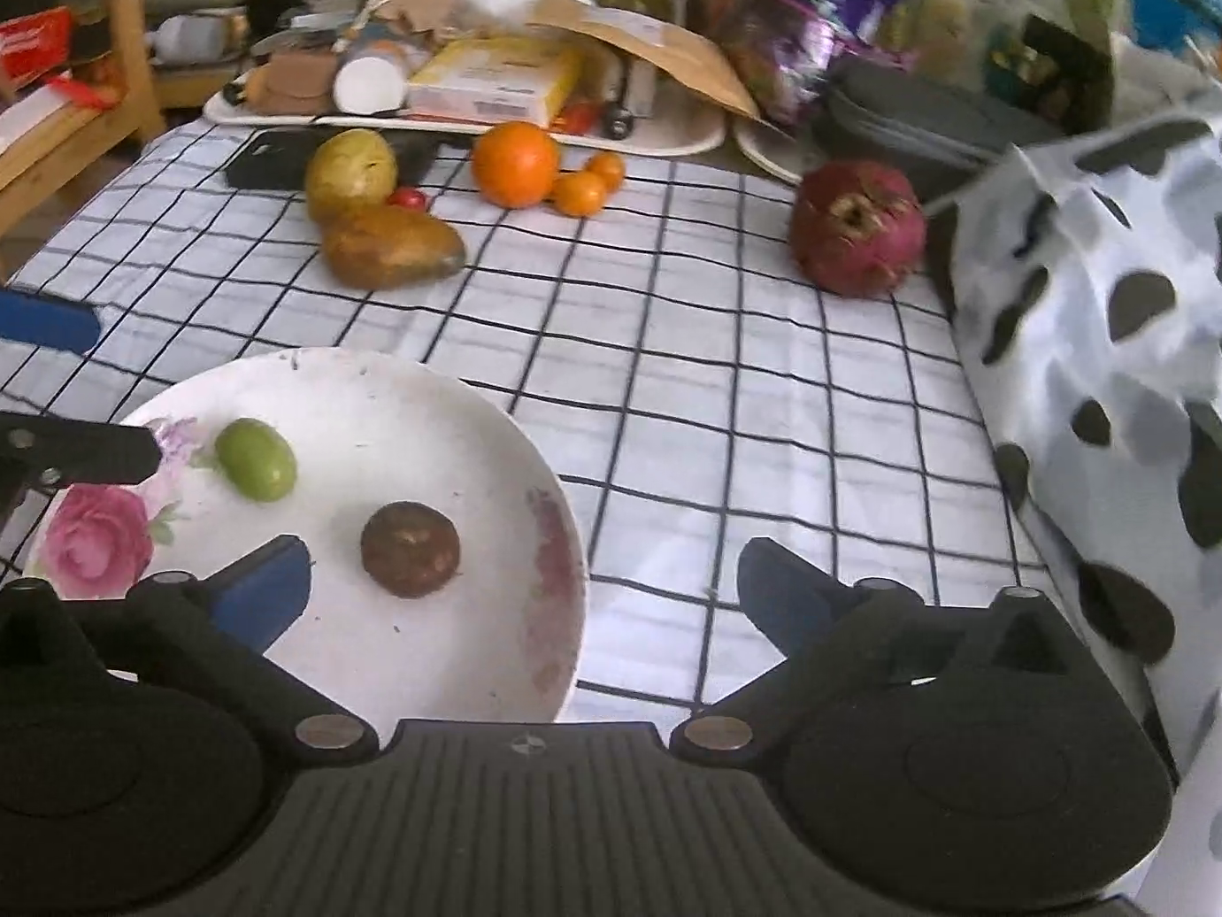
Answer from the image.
**If x were measured rightward from the left edge, which of the white flowered plate @ (374,427) and the image centre would have the higher x, the centre or the object?**
the centre

**After turning this image 90 degrees to the left, is the green fruit @ (257,459) in the bottom or top half?**
bottom

